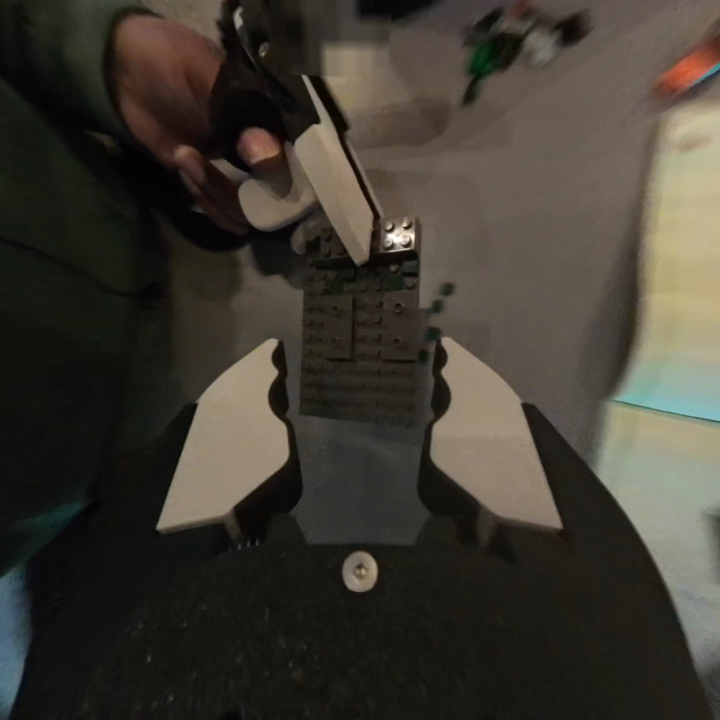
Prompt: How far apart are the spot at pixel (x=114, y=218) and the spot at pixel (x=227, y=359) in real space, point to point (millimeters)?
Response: The Euclidean distance from the spot at pixel (x=114, y=218) to the spot at pixel (x=227, y=359) measures 132 mm.

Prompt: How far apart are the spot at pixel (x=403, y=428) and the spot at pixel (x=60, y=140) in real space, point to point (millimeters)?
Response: The Euclidean distance from the spot at pixel (x=403, y=428) to the spot at pixel (x=60, y=140) measures 311 mm.

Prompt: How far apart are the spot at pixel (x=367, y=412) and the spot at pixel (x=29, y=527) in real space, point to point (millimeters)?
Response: The Euclidean distance from the spot at pixel (x=367, y=412) to the spot at pixel (x=29, y=527) measures 265 mm.

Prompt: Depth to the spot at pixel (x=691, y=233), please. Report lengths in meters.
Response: The distance between the lens and the spot at pixel (x=691, y=233) is 0.180 m.

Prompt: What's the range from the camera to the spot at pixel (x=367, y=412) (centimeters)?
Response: The distance between the lens and the spot at pixel (x=367, y=412) is 14.7 cm.

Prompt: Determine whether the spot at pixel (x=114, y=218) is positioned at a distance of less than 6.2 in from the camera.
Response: no

